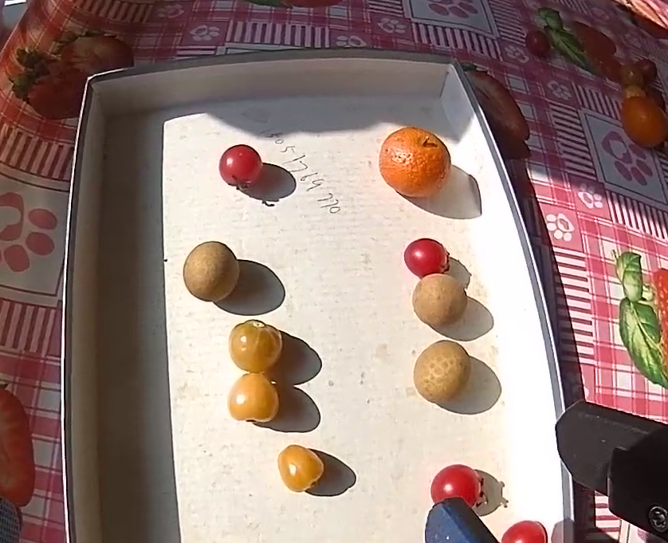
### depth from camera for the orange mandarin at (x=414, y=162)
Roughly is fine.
Close to 23 centimetres.

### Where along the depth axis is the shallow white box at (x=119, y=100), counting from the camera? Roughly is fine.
Close to 25 centimetres.

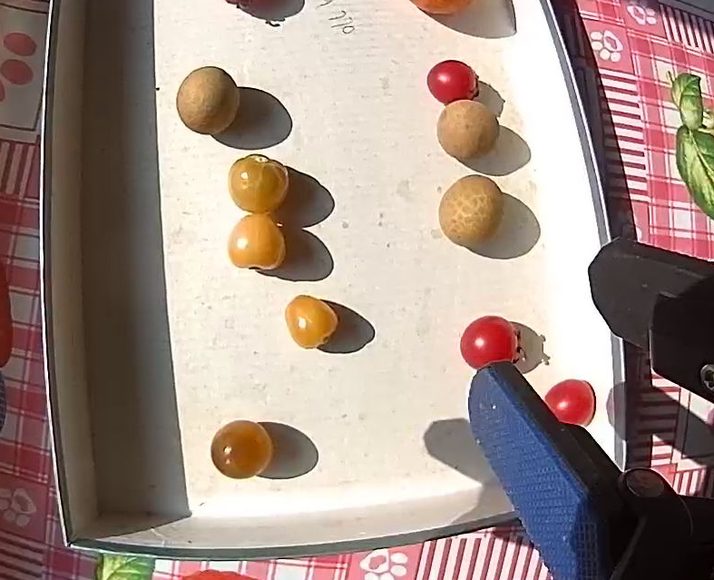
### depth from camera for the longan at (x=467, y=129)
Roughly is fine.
Close to 21 centimetres.

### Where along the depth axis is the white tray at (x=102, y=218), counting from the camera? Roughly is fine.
Close to 21 centimetres.

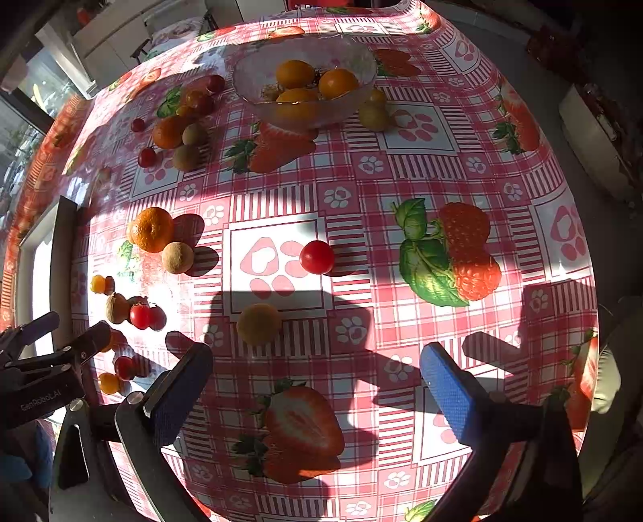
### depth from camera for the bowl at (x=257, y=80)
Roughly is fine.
Close to 18 centimetres.

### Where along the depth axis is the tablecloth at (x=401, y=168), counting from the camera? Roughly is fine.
Close to 17 centimetres.

